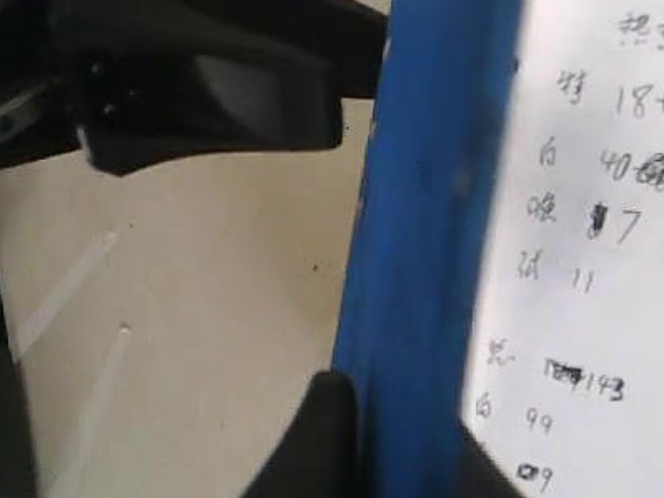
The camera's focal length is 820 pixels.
In camera coordinates, the surface at (130, 390) has a depth of 17.1 in.
Relative to the camera, the surface at (165, 182) sits at a depth of 19.2 in.
The camera sees the surface at (275, 255) at a depth of 15.7 in.
The distance between the camera and the surface at (170, 37) comes out to 7.2 in.
The depth of the surface at (2, 114) minus the depth of the surface at (353, 477) comes out to 4.0 in.
Along the camera's viewing axis, the surface at (138, 280) is 18.4 in out.
